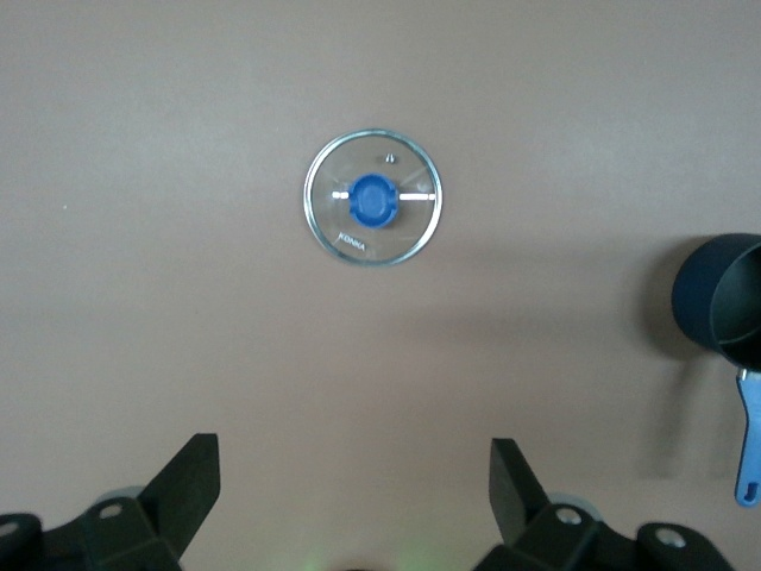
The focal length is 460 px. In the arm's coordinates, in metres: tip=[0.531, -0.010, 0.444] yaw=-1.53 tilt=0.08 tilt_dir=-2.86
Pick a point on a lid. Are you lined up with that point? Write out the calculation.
Lid: at (373, 184)
Where the gripper would land: (370, 282)
Offset right in the image: about 0.008 m
Offset up in the image: about 0.123 m
Image right, in the arm's axes = (cos(yaw), sin(yaw)) = (cos(-1.53), sin(-1.53)) = (0.041, -0.999)
Image up, in the arm's axes = (-sin(yaw), cos(yaw)) = (0.999, 0.041)
Move = offset right * image right + offset up * image up = 0.008 * (0.041, -0.999) + 0.123 * (0.999, 0.041) = (0.123, -0.003) m
New position = tip + move = (0.531, -0.010) + (0.123, -0.003) = (0.654, -0.013) m
Length of the move = sqrt(0.123^2 + (-0.003)^2) = 0.123 m
Lined up (within 0.02 m)? 0.123 >= 0.02, so no
